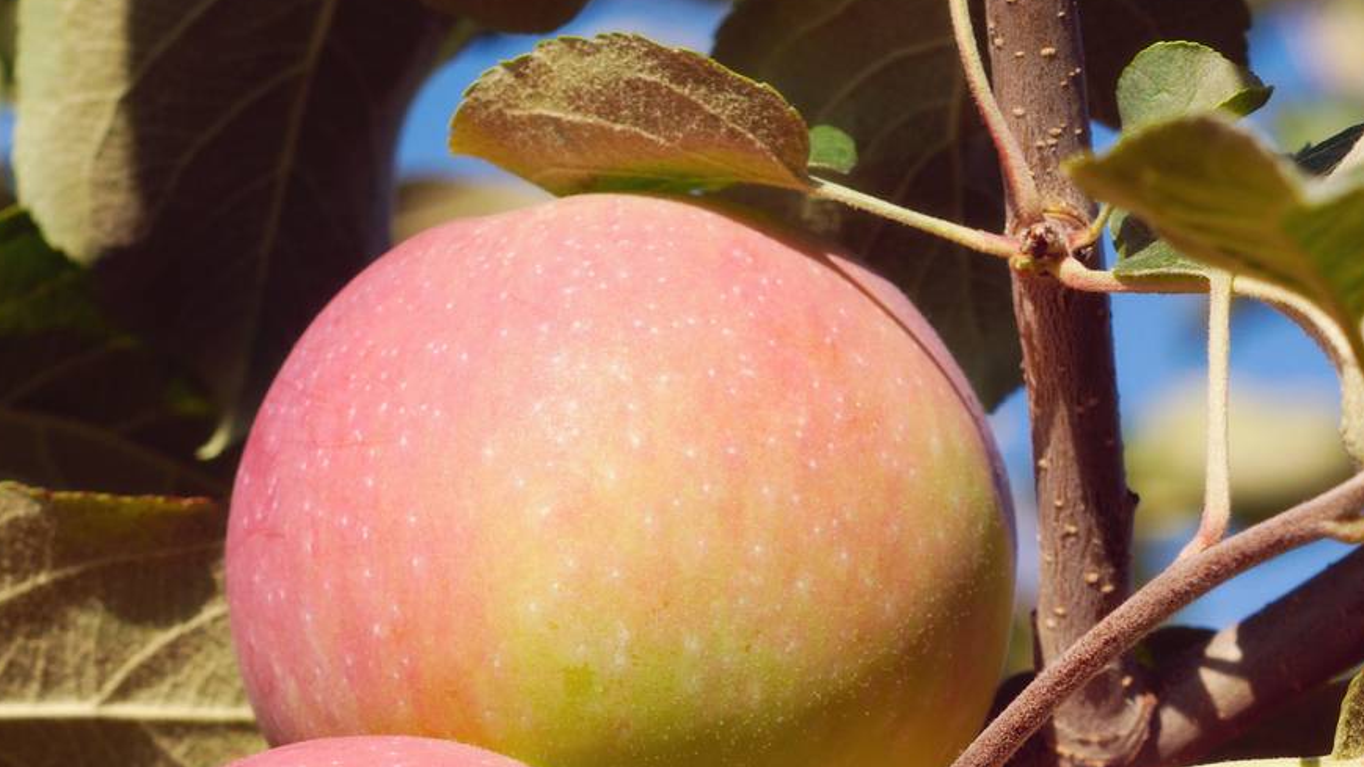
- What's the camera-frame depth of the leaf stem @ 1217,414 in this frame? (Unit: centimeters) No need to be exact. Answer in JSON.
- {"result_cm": 33}
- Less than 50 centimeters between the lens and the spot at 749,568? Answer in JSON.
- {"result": true}
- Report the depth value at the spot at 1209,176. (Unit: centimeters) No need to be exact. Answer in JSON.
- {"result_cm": 28}
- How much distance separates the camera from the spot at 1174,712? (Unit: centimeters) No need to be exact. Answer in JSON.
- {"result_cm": 38}
